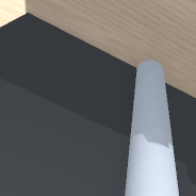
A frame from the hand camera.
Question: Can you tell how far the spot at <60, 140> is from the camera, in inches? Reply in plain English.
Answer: The spot at <60, 140> has a depth from the camera of 21.3 in.

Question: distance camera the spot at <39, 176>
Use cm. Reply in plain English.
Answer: The camera is separated from the spot at <39, 176> by 44.9 cm.

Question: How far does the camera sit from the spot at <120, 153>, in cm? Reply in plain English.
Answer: Relative to the camera, the spot at <120, 153> sits at a depth of 58.0 cm.

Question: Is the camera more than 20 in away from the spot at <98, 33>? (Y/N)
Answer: Y

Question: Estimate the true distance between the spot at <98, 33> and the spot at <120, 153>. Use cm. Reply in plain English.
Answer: A string stretched from the spot at <98, 33> to the spot at <120, 153> would measure 52.6 cm.

